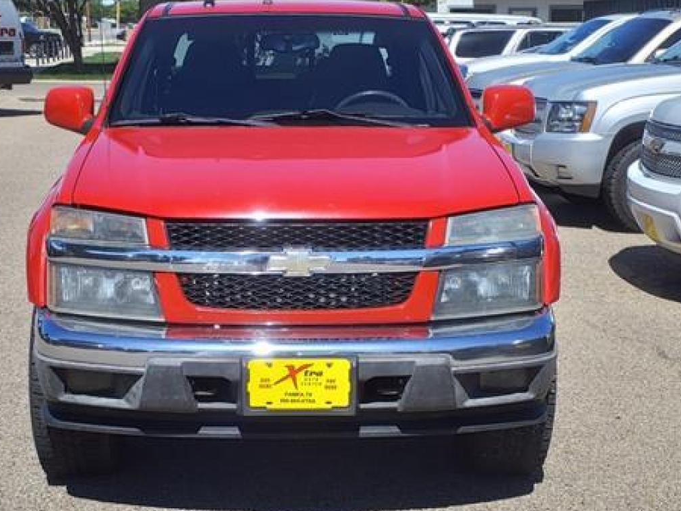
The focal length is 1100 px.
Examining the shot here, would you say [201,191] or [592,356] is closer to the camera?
[201,191]

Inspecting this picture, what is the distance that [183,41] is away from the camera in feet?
16.3

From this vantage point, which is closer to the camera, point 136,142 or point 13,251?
point 136,142

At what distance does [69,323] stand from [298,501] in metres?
1.10

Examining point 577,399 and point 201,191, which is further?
point 577,399

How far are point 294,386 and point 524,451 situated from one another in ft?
3.48

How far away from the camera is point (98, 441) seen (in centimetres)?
397

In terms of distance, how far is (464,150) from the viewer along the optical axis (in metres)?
4.13

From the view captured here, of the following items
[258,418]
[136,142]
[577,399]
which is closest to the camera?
[258,418]

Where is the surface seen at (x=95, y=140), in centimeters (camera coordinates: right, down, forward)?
(-97, -46, 431)

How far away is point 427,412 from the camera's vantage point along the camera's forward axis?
140 inches

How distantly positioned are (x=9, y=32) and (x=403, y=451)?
1823 centimetres

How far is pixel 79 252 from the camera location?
3.58 m

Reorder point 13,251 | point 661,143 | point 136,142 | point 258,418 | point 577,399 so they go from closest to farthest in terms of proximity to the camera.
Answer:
point 258,418
point 136,142
point 577,399
point 661,143
point 13,251

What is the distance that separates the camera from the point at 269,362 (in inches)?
135

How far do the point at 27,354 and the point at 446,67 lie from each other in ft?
8.96

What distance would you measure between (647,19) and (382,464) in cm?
919

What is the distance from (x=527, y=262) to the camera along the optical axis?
12.1 ft

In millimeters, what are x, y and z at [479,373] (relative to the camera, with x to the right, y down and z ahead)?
(445, 377, 3532)

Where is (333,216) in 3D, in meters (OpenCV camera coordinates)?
(-0.02, -0.12, 3.54)

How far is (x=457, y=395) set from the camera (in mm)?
3523

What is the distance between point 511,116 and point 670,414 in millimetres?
1533

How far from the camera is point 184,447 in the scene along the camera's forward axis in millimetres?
4550
